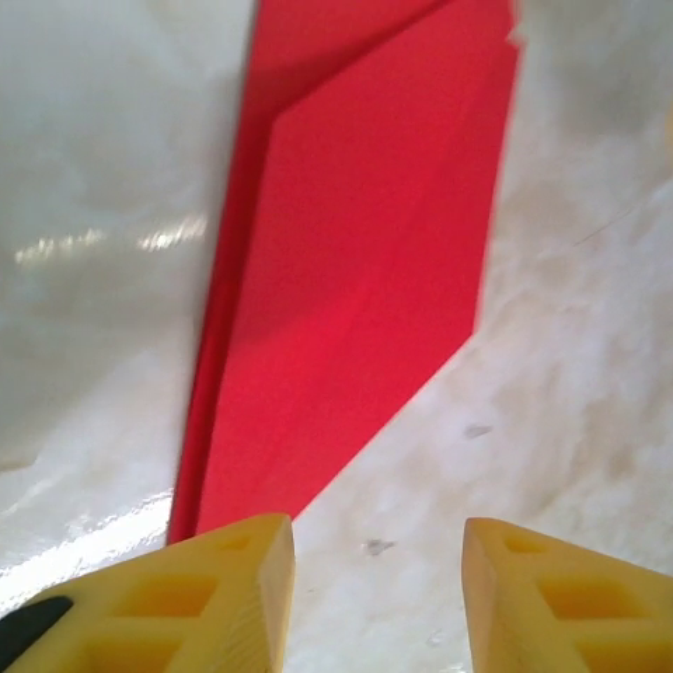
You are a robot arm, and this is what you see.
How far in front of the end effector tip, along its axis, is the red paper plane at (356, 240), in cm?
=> 8.1 cm
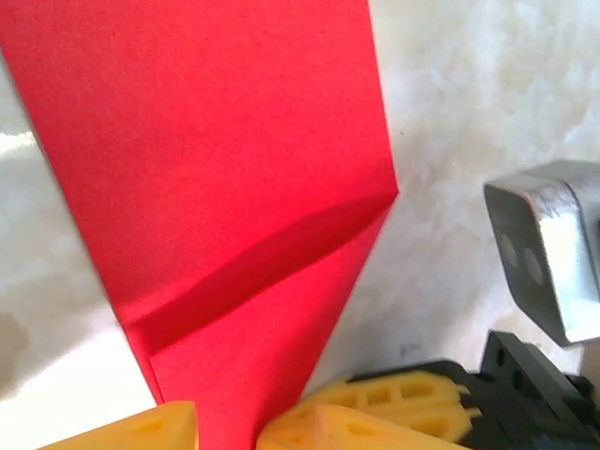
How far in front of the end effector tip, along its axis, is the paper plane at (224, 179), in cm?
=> 4.9 cm
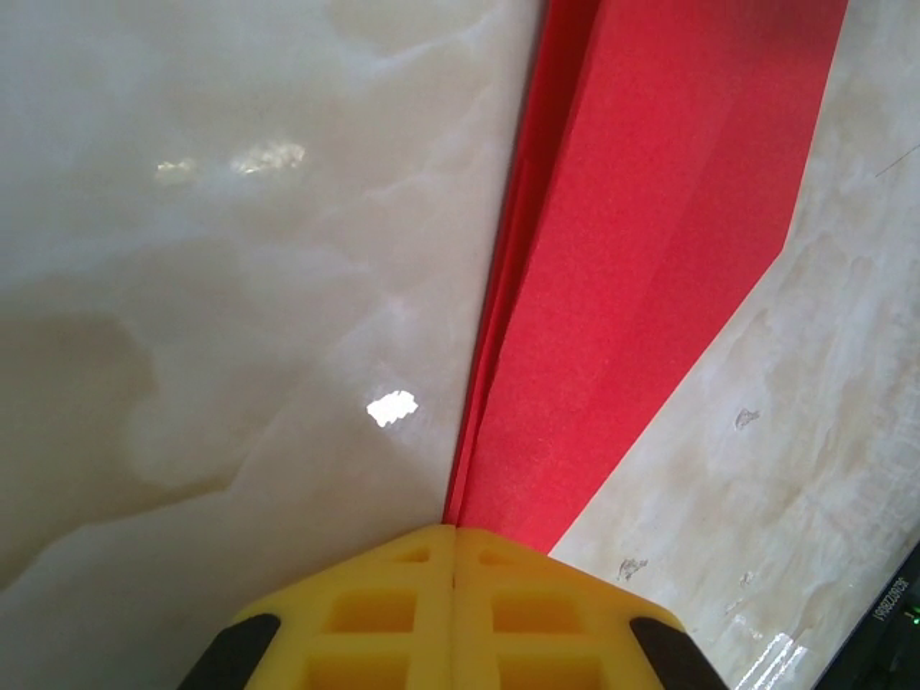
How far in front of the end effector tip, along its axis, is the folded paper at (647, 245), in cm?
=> 3.6 cm
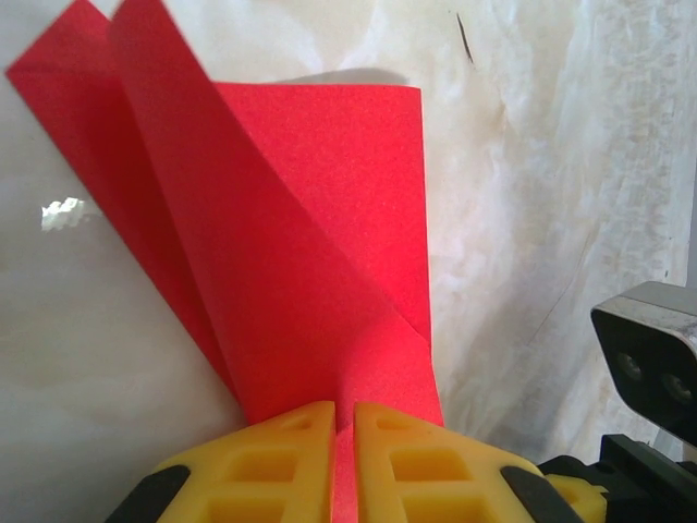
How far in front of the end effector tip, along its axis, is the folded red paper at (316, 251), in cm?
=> 0.6 cm
